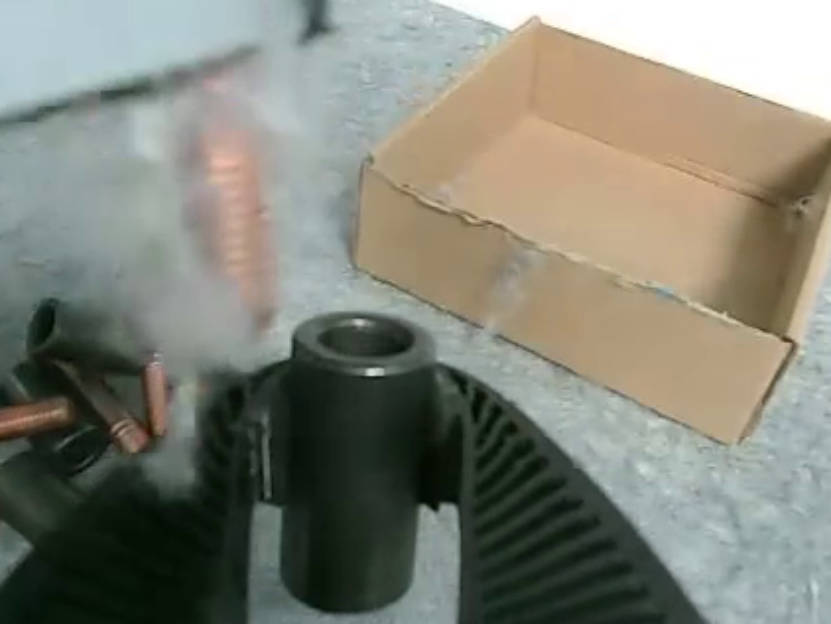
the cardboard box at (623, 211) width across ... 15 centimetres
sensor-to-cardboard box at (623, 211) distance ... 38 centimetres
